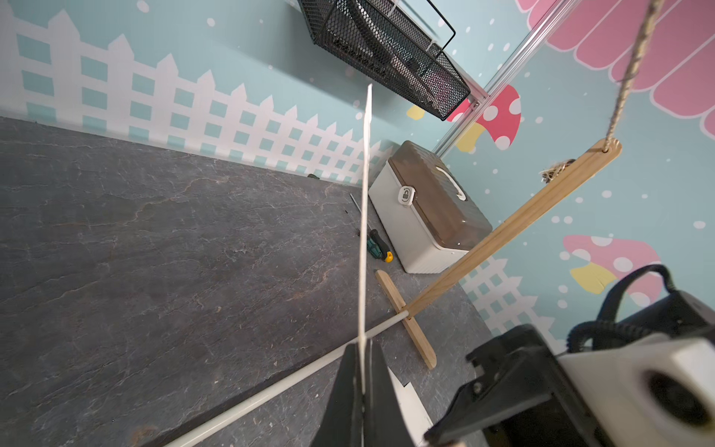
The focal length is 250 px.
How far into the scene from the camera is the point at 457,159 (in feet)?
3.015

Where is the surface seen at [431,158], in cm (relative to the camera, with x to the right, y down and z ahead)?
(21.9, -17.0, 77.3)

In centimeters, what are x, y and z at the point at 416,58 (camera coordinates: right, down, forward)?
(11.7, -31.2, 52.5)

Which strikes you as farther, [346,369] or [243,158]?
[243,158]

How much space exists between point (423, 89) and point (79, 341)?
24.89 inches

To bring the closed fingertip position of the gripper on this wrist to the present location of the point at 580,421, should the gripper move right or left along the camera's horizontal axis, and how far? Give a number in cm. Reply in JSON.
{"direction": "right", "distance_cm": 12.4}

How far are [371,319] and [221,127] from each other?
1.681 feet

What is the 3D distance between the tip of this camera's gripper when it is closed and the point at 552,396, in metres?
0.138

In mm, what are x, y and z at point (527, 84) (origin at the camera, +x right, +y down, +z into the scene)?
(512, -380, 764)

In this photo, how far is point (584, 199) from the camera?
651 millimetres

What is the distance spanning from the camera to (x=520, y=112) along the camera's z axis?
2.541 ft

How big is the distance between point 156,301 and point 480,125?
0.956 m

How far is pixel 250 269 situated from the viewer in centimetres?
43.5

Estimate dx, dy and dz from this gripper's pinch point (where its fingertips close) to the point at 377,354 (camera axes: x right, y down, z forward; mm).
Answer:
(6, -6, -9)

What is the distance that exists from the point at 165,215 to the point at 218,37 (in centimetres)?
30.6

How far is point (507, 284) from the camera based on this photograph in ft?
2.533

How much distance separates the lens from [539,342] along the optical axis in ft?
0.570

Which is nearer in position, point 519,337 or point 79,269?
point 519,337

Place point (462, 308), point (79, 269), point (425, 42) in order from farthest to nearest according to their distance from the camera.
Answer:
1. point (462, 308)
2. point (425, 42)
3. point (79, 269)

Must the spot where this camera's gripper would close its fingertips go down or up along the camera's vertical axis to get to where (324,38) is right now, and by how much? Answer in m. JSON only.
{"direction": "up", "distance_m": 0.288}

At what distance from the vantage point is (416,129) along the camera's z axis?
2.757 feet

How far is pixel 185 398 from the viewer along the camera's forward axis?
28.7 cm

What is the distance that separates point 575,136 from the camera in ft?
2.203

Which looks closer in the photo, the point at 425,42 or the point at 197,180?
the point at 197,180

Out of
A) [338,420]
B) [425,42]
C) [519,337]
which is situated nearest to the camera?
[338,420]

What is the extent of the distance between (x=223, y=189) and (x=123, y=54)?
0.806 feet

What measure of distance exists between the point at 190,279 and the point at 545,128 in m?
0.924
